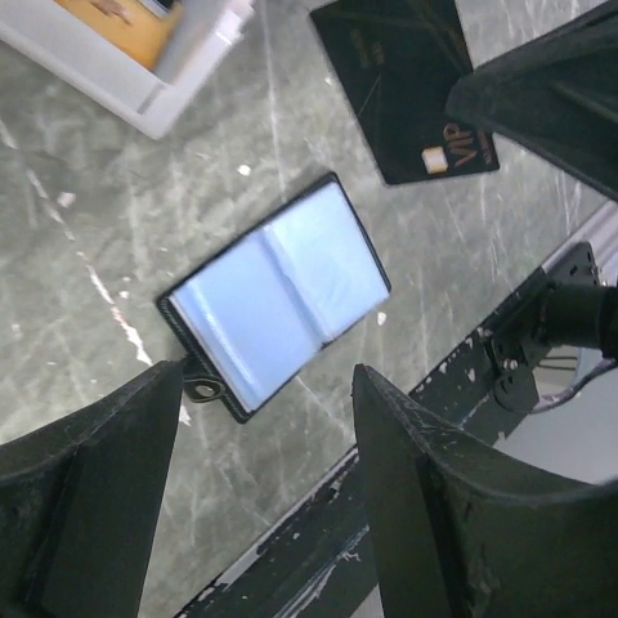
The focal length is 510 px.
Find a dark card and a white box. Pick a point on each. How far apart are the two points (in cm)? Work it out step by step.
Dark card: pixel (397, 52), depth ≈ 18.6 cm
White box: pixel (151, 99), depth ≈ 25.2 cm
Gap across the image ≈ 10.9 cm
Depth gap = 25.2 - 18.6 = 6.6 cm
Total distance = √(gap across the image² + depth gap²) = √(10.9² + 6.6²) = 12.7 cm
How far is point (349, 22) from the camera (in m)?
0.185
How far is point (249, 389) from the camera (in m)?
0.330
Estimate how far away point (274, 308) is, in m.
0.334
